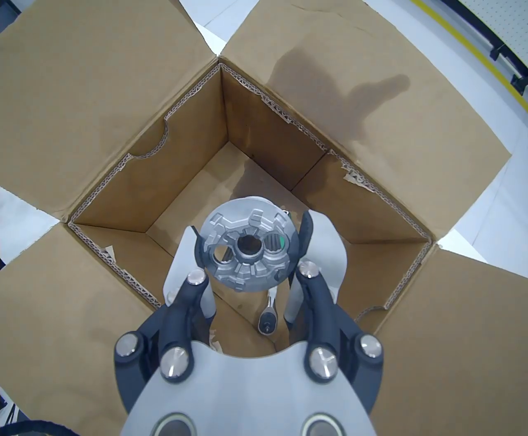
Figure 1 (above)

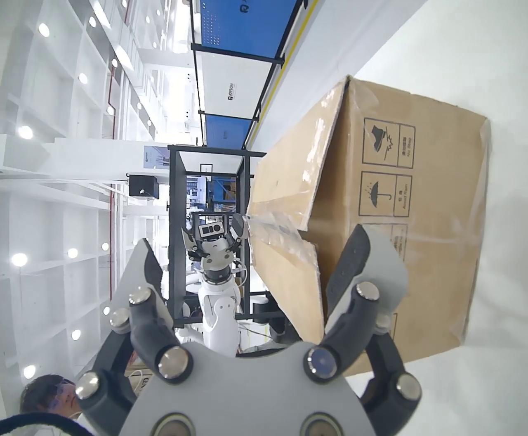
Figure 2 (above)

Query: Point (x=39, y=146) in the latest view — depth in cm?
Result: 248.8 centimetres
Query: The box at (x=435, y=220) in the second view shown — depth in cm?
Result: 16.7 centimetres
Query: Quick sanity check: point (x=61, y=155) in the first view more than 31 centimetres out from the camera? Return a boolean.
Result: false
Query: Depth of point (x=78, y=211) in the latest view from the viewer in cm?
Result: 343.6 centimetres
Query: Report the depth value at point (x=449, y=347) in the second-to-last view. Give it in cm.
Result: 15.0 centimetres
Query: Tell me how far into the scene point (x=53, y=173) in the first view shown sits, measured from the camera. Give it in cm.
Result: 16.7 centimetres
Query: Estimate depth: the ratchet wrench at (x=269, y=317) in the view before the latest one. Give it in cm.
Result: 31.2 centimetres
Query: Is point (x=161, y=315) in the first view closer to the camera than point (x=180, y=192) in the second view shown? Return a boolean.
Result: true
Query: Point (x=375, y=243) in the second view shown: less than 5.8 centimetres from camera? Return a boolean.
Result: false
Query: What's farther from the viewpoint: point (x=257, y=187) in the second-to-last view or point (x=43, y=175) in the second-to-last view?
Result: point (x=257, y=187) in the second-to-last view
